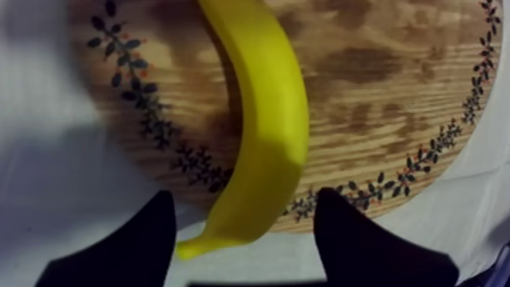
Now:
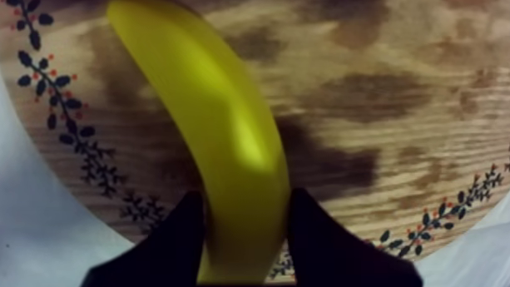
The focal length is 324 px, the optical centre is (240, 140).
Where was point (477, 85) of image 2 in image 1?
[432, 58]
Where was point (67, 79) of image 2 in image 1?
[138, 42]
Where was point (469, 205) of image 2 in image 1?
[439, 151]
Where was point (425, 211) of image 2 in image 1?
[407, 156]
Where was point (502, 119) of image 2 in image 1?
[454, 82]
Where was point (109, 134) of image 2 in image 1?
[168, 91]
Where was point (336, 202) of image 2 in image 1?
[342, 148]
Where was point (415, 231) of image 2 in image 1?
[402, 173]
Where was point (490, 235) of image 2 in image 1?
[459, 187]
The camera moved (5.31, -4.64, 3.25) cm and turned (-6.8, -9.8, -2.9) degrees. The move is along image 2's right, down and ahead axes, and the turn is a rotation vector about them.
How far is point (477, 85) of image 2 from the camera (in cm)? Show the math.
In image 1: (432, 58)
Lens distortion: too large to triangulate
Depth by eye ≈ 13.5 cm
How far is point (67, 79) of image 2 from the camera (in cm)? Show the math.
In image 1: (138, 42)
Lens distortion: too large to triangulate
Depth by eye ≈ 13.2 cm
